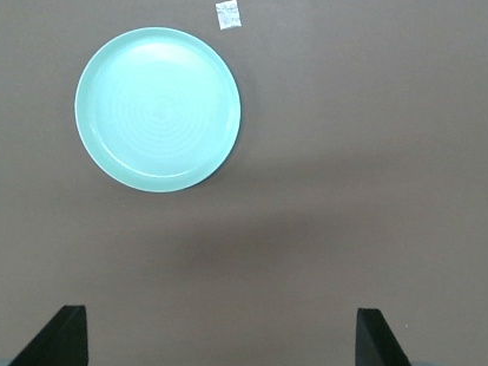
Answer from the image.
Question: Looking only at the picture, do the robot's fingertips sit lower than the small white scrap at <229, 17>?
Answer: yes

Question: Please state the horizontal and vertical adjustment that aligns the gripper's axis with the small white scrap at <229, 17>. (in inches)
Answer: left: 0.6, up: 6.9

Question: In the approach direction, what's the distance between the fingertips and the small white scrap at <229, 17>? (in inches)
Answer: 14.5

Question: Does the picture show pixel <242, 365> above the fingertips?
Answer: no

